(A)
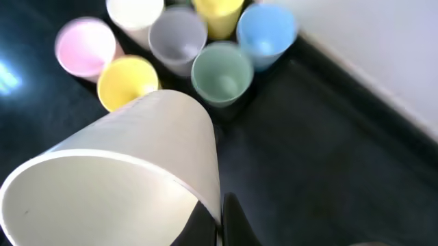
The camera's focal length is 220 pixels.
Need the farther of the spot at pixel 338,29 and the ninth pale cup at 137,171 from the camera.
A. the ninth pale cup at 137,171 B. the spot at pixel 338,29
B
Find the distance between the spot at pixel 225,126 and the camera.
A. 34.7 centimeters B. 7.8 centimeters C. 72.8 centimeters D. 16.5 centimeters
A
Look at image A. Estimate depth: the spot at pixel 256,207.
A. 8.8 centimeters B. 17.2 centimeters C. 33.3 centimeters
C
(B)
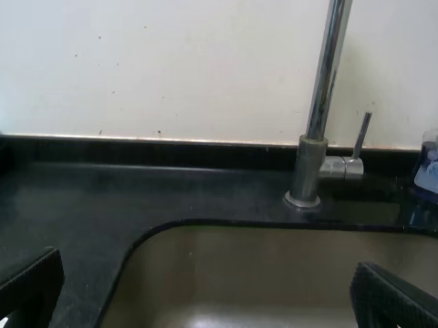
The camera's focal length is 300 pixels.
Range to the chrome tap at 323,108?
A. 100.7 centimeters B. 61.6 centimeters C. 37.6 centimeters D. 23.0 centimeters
C
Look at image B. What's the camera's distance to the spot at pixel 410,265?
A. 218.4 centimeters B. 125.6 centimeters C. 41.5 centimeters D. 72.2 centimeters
C
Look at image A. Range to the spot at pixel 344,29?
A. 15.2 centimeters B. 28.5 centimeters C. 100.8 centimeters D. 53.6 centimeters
B
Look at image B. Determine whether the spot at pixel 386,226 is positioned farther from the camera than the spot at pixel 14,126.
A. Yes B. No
B
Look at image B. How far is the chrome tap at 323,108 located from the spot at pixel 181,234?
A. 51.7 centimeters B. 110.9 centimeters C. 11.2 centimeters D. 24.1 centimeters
D
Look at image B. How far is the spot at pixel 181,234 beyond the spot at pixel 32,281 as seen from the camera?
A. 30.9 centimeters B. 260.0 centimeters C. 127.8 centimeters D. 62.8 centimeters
A
